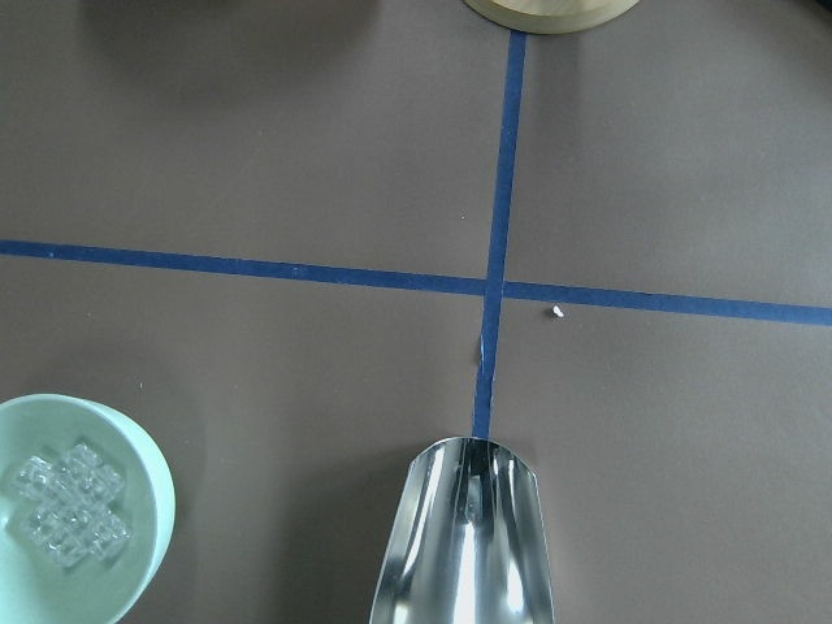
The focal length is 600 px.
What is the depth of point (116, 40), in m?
0.39
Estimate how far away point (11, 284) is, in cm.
39.3
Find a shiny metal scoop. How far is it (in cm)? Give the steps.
Location: (466, 559)
Opposite edges: (391, 531), (542, 531)
Size in pixels = 542 - 391 = 151 px
Actual size ≈ 8.4 cm
Depth = focal length × actual size / size in pixels = 600 × 8.4 / 151 = 33.4 cm
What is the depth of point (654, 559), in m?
0.34
